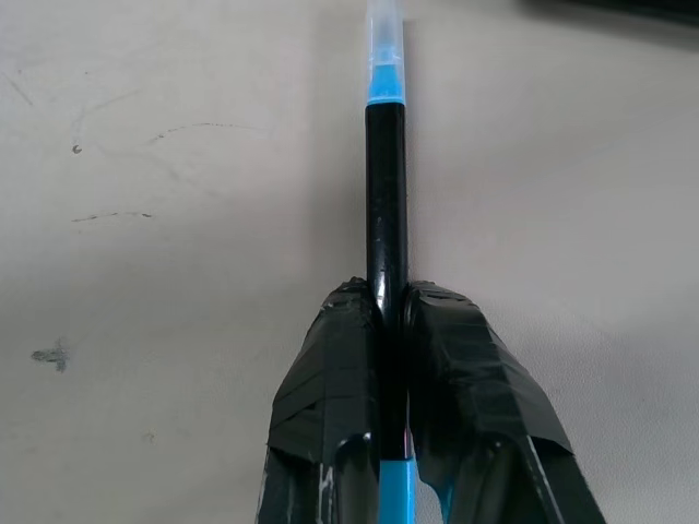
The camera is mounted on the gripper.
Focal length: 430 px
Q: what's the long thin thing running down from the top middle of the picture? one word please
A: pen
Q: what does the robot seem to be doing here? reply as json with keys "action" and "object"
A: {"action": "gripping", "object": "pen"}
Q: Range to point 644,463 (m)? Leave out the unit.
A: 0.093
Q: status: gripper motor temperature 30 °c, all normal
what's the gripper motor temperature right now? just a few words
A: it's 30 °c
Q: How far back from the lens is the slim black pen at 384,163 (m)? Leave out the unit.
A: 0.099
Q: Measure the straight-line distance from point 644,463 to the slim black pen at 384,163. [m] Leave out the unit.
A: 0.087
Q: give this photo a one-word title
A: grasp
